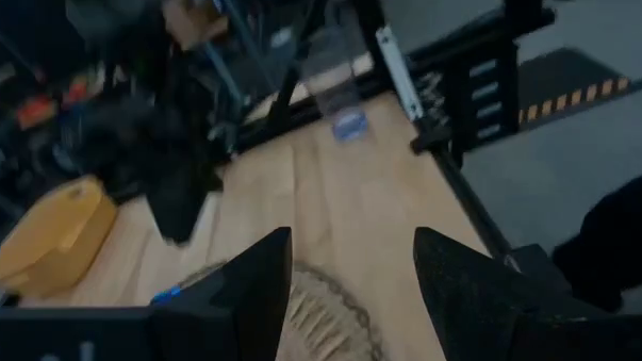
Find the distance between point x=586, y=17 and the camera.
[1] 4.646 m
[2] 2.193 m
[2]

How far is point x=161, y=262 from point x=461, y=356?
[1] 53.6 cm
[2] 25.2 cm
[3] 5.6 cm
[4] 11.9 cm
[1]

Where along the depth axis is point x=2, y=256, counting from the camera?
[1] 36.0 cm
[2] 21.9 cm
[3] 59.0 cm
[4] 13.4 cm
[3]

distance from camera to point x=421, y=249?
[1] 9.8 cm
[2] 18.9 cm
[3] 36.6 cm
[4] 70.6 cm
[1]

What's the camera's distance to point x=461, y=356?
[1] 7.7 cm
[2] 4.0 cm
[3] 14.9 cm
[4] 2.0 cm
[1]

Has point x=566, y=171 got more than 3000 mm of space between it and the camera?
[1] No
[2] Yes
[1]

